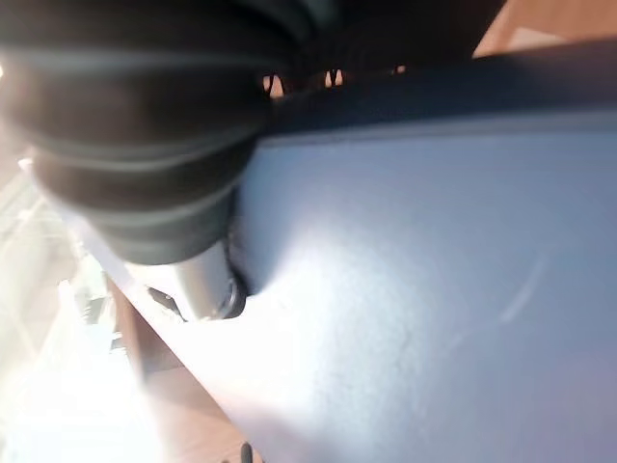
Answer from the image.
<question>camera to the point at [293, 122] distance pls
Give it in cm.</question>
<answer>approx. 6.7 centimetres</answer>
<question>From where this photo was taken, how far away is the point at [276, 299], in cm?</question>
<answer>approx. 9.6 centimetres</answer>
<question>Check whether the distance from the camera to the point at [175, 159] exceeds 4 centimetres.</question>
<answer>yes</answer>
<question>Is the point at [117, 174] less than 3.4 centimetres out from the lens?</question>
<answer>no</answer>
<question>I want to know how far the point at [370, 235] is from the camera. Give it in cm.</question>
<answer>approx. 6.3 centimetres</answer>
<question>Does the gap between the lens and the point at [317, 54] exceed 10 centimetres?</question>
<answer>no</answer>
